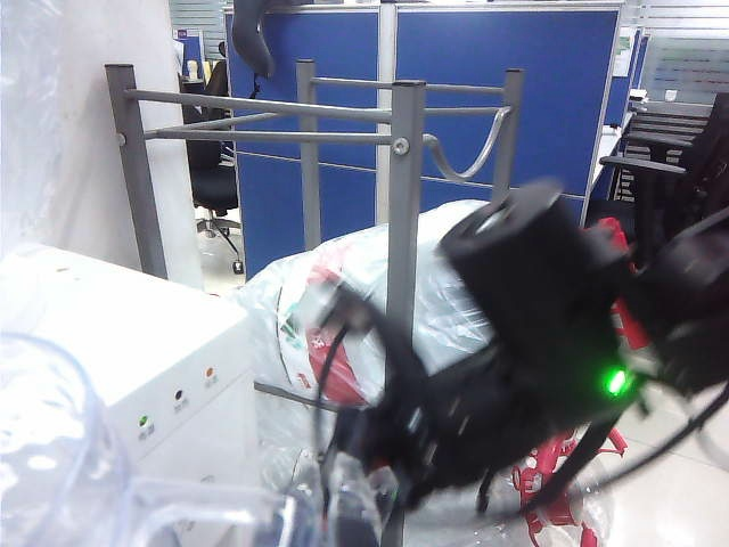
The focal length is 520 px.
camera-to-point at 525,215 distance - 20.9 centimetres
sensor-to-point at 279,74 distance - 179.2 centimetres
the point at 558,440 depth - 23.9 centimetres
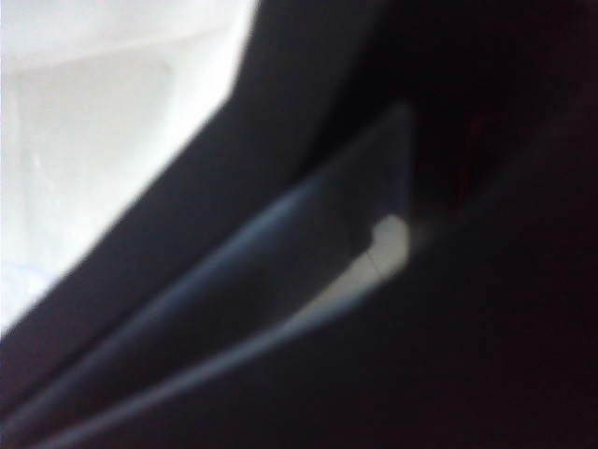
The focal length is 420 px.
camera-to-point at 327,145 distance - 4.3 centimetres
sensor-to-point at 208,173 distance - 4.4 centimetres
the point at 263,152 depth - 4.3 centimetres
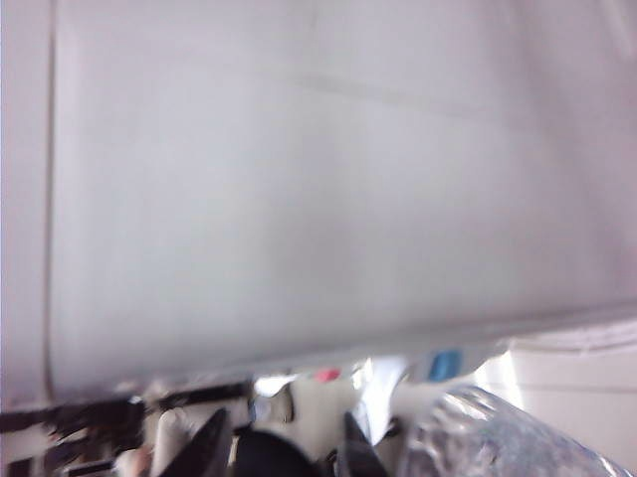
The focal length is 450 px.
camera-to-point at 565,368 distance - 92.3 centimetres
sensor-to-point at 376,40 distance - 9.9 centimetres
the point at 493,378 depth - 110.6 centimetres
